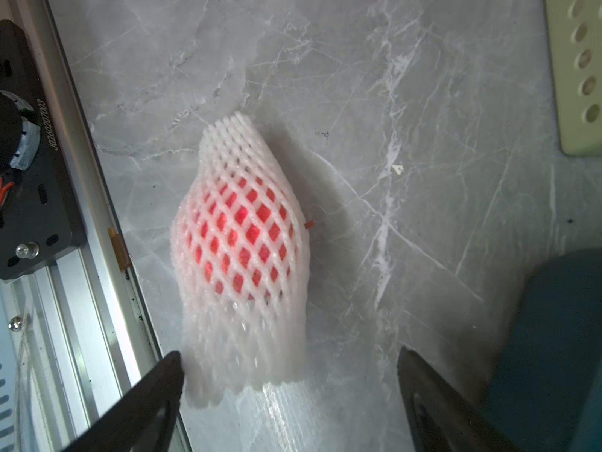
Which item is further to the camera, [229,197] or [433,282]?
[433,282]

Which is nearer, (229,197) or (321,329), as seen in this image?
(229,197)

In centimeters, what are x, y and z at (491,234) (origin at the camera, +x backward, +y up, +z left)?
(-16.4, -0.5, -11.9)

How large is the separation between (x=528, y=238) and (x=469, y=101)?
0.295 feet

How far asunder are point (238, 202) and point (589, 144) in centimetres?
19.4

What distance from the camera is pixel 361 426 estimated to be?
0.527ft

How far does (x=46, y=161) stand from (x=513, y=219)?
0.334m

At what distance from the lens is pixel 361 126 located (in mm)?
177

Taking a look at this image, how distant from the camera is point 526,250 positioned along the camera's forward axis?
0.531 feet

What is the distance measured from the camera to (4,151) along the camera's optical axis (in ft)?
0.565

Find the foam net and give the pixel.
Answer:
(239, 235)

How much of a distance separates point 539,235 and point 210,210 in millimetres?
196

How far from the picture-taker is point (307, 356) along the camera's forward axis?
0.167 meters

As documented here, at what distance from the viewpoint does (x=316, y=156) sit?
0.178 metres

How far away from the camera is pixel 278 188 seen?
130 millimetres

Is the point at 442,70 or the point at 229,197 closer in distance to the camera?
the point at 229,197

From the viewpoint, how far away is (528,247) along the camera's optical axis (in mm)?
162

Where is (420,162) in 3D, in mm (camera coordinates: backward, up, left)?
(-172, 39, -79)
